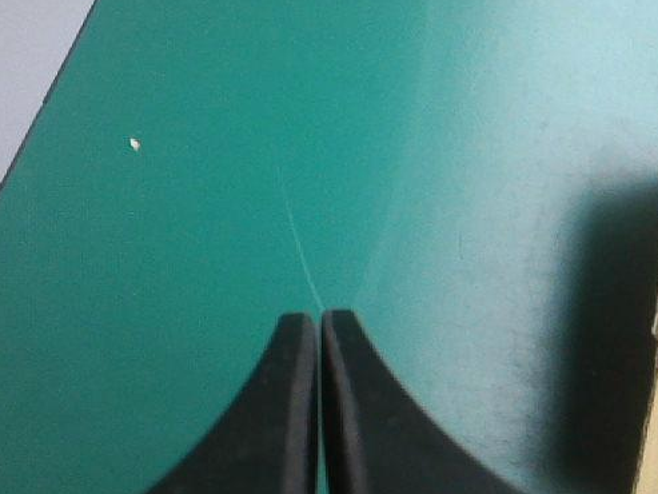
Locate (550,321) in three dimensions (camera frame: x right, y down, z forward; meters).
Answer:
(0.095, 0.031, 0.292)

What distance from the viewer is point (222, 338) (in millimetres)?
298

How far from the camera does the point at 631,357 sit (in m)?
0.285

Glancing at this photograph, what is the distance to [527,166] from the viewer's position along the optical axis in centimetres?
31.4

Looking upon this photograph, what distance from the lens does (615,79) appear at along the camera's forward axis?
0.325m

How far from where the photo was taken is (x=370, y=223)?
310mm

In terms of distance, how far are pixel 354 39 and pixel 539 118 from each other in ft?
0.337

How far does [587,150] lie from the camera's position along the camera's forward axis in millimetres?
315

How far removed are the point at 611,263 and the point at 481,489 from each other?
10.00 inches

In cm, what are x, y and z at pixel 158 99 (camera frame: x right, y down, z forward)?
(-9.0, -7.7, 33.9)

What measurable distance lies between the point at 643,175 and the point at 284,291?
17.3 cm

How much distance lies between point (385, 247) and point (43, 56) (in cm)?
21.7

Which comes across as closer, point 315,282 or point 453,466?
point 453,466

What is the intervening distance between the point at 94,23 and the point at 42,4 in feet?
0.119

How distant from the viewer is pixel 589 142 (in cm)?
31.6

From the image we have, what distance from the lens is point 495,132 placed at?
1.051ft

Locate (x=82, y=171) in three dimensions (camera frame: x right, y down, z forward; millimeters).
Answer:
(-125, -38, 330)

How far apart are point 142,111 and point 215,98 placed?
3.9cm

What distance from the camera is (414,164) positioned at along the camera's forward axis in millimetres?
318

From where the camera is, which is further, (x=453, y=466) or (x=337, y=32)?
(x=337, y=32)

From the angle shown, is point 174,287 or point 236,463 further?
point 174,287
